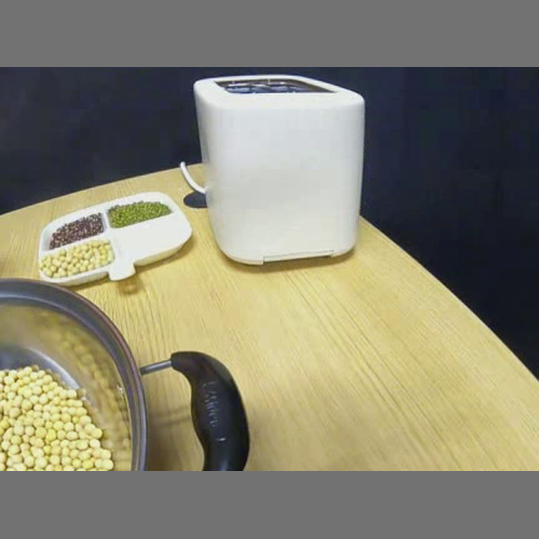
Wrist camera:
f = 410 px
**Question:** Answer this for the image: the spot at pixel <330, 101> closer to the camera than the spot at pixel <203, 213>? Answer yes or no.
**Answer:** yes

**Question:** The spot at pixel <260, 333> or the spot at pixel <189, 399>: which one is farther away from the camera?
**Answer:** the spot at pixel <260, 333>

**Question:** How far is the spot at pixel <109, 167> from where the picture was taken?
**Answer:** 58.9 cm

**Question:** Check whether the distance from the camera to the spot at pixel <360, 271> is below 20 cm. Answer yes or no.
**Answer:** no

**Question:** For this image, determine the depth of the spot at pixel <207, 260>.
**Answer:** 34.3 cm

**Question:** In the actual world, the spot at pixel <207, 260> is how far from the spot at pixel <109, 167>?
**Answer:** 36.4 cm

